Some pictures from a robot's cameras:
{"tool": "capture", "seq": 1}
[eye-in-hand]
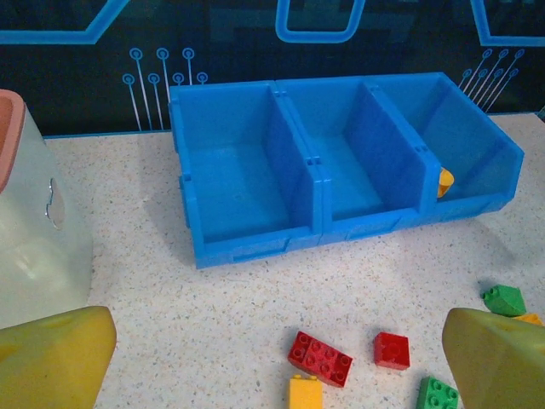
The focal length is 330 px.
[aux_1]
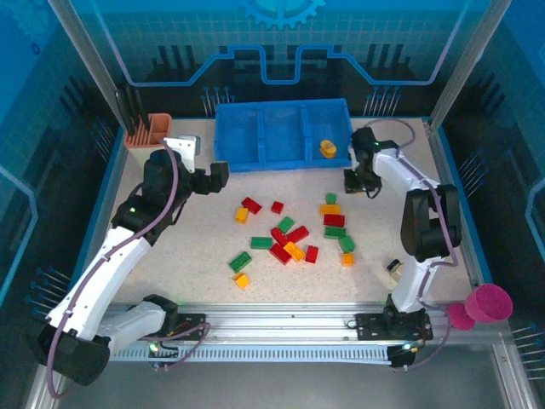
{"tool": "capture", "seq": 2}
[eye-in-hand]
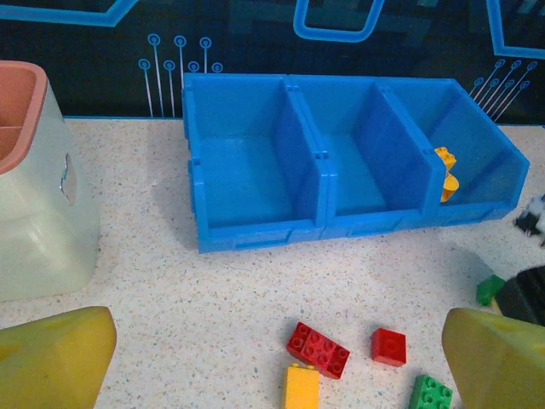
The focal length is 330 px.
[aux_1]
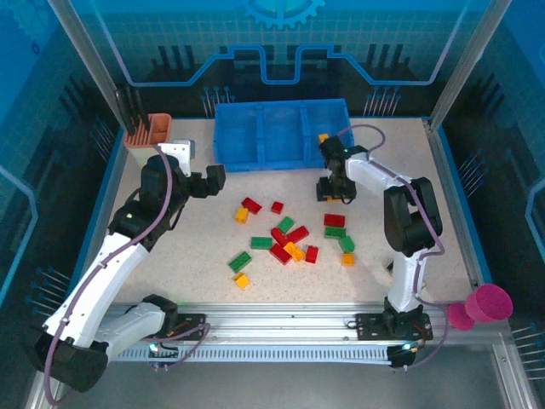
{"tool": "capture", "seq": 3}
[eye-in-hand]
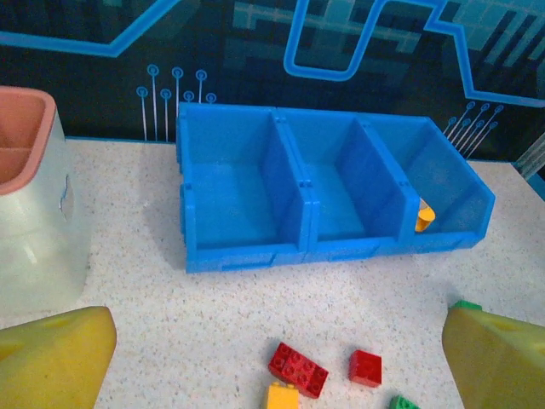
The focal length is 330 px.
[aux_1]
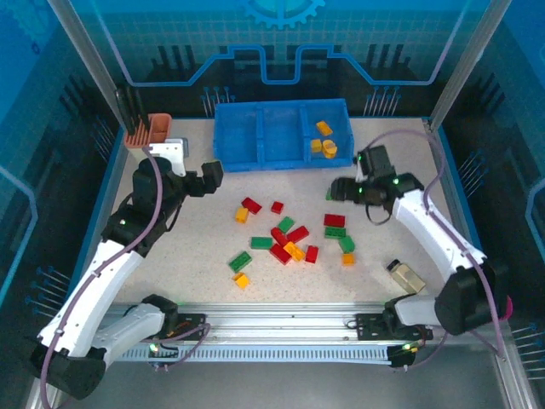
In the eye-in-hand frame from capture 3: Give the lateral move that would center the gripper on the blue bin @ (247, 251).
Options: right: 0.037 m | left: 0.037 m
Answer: left: 0.037 m
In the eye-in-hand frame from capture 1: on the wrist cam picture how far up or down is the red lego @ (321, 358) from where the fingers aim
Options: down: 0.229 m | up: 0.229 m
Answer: down: 0.229 m
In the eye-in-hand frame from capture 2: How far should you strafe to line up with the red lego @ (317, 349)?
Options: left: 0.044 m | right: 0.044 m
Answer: right: 0.044 m
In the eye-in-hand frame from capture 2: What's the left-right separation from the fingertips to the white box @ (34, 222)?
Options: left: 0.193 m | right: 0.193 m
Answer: left: 0.193 m
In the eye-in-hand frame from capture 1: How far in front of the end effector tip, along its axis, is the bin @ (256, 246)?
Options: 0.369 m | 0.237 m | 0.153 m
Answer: 0.237 m
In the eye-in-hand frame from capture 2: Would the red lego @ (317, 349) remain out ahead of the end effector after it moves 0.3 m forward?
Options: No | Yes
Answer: No
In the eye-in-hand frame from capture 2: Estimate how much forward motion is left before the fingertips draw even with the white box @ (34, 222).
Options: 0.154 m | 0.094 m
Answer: 0.154 m
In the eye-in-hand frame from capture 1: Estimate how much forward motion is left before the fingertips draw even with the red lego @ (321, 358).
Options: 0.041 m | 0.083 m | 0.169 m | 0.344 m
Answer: 0.169 m
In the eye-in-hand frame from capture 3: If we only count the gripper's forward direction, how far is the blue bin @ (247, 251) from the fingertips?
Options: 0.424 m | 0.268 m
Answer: 0.268 m
